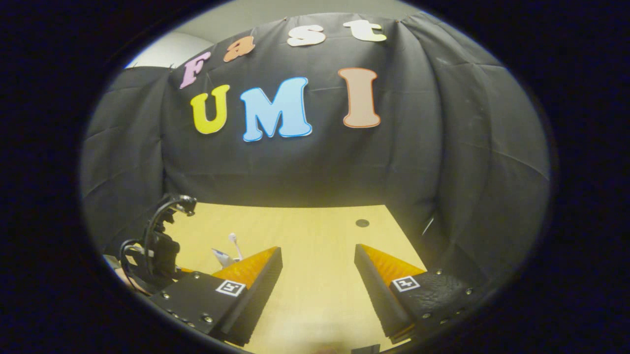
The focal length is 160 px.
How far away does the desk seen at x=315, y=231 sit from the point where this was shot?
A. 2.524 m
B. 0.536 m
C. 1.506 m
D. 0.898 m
B
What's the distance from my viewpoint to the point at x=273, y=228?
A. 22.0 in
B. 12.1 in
A
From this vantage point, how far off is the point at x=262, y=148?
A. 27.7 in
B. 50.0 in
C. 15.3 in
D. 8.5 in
A
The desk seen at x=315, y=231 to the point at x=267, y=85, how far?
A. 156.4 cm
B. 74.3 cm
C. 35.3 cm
B
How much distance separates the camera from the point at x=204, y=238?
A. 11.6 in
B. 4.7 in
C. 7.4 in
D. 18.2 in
D
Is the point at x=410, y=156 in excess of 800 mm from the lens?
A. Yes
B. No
B
